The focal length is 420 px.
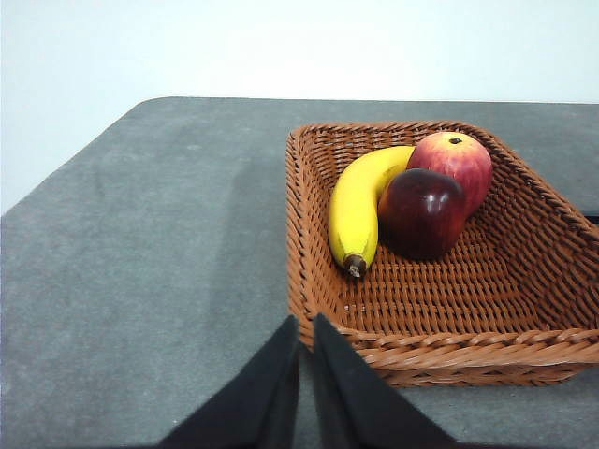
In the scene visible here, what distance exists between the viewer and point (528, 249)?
0.303 metres

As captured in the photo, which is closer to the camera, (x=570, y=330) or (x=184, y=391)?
(x=570, y=330)

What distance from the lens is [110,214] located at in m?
0.401

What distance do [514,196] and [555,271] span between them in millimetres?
80

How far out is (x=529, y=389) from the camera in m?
0.242

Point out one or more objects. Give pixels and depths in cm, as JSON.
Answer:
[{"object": "basket", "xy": [524, 342], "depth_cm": 19.1}]

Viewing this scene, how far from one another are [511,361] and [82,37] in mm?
733

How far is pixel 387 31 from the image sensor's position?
2.161 ft

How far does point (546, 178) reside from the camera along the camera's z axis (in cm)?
47.1

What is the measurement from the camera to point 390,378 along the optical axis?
0.223 m

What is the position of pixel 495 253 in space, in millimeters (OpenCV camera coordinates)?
(146, 22, 331)

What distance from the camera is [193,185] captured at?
0.451 meters

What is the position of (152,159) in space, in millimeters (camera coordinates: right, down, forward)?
(-184, -78, 507)

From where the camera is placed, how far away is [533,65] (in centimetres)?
68.0

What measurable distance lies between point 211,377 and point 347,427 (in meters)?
0.192

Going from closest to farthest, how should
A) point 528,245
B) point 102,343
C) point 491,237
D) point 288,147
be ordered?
point 102,343 < point 528,245 < point 491,237 < point 288,147

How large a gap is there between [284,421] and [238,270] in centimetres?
24.3

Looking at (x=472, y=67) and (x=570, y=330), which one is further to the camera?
(x=472, y=67)
